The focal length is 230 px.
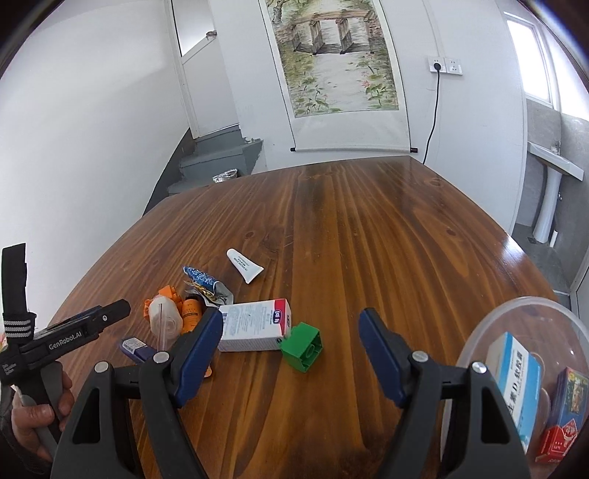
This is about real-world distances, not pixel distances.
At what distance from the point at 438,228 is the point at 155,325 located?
409 millimetres

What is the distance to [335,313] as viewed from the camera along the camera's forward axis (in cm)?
22.9

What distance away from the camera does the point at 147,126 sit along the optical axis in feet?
4.776

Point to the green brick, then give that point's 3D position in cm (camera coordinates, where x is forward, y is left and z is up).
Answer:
[302, 346], at (17.1, -1.0, -7.5)

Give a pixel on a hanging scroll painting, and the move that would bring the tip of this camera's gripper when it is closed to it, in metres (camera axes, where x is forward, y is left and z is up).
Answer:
(331, 66), offset (0.784, -0.225, 1.048)

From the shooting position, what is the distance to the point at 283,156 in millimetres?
1471

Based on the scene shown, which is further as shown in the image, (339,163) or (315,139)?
(315,139)

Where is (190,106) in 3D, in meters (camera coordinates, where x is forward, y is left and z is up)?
(1.728, 0.971, 1.424)

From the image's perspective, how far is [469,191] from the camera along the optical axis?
877mm

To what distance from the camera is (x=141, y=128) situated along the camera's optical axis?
55.17 inches

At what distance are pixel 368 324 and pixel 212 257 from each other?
31.9cm

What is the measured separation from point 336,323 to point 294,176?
0.513 meters

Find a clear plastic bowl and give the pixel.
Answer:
[478,349]

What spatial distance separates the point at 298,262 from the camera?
0.311m

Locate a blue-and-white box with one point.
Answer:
(519, 380)

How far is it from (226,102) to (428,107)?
4.983ft

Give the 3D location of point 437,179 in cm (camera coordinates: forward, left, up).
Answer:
(45.8, -37.0, 18.0)

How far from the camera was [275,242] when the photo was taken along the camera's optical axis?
14.34 inches

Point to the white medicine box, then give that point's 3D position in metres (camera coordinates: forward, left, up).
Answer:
[256,324], at (0.205, 0.031, -0.068)

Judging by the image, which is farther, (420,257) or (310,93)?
(310,93)

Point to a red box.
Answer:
(564, 415)

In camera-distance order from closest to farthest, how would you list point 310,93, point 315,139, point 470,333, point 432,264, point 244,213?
point 470,333
point 432,264
point 244,213
point 310,93
point 315,139

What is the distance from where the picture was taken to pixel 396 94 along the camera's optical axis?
831mm
